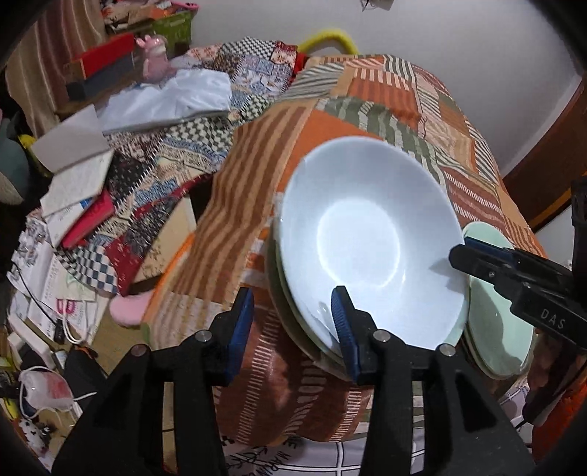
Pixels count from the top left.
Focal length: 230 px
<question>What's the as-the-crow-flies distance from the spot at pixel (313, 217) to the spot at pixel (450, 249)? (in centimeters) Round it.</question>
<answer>10 centimeters</answer>
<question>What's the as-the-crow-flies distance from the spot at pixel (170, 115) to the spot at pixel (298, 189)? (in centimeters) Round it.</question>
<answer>49 centimeters</answer>
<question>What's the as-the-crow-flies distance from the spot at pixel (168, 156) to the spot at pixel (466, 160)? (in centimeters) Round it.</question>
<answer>70 centimeters</answer>
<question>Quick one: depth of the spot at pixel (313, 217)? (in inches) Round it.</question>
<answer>6 inches</answer>
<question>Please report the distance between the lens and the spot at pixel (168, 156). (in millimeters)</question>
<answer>425 millimeters</answer>
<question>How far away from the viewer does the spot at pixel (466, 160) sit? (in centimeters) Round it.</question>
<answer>41 centimeters</answer>
